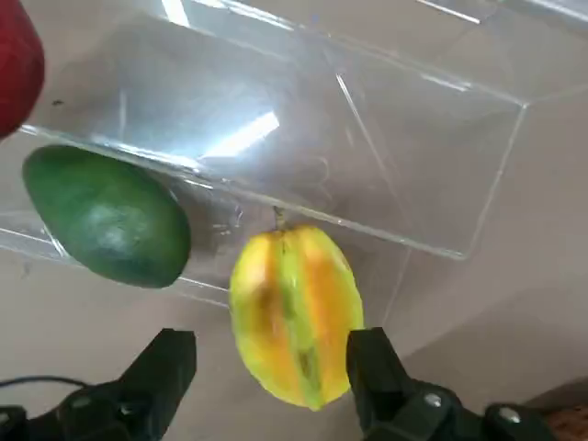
measured distance pixel column 332, row 115 to the green avocado @ column 109, row 215 (millimeters): 155
depth reading for the green avocado @ column 109, row 215 (millimeters): 165
pixel column 229, row 181 z-depth (millimeters): 249
distance to pixel column 332, row 115 minus distance to pixel column 305, row 336 (millimeters): 73
viewer distance to pixel column 501, row 370 (millimeters): 290
straight-line distance pixel column 501, row 370 to pixel column 229, row 181 (millimeters): 266
